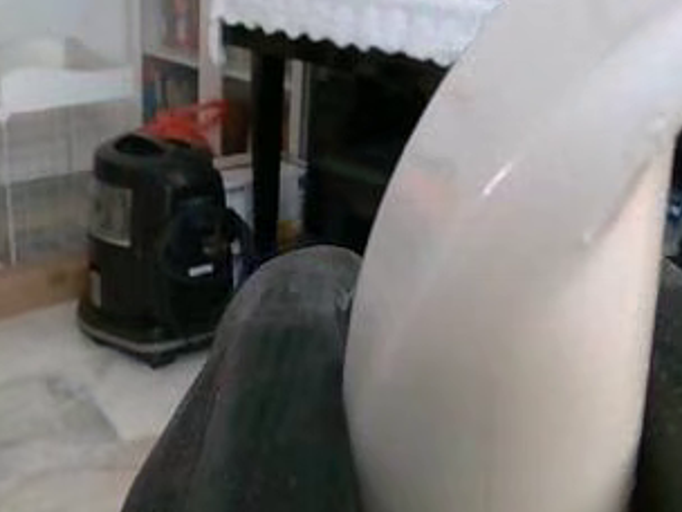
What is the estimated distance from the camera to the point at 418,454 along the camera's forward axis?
0.200 ft

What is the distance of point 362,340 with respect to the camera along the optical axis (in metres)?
0.063

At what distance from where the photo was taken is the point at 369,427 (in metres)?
0.063

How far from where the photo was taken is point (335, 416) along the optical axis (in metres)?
0.067

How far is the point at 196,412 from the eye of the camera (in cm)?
7.1

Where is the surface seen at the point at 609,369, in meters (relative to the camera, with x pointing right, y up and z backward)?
(0.017, -0.007, -0.059)

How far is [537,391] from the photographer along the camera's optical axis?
0.058m

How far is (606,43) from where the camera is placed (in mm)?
73

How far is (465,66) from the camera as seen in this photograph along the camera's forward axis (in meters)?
0.071

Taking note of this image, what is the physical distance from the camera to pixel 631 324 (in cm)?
5.9
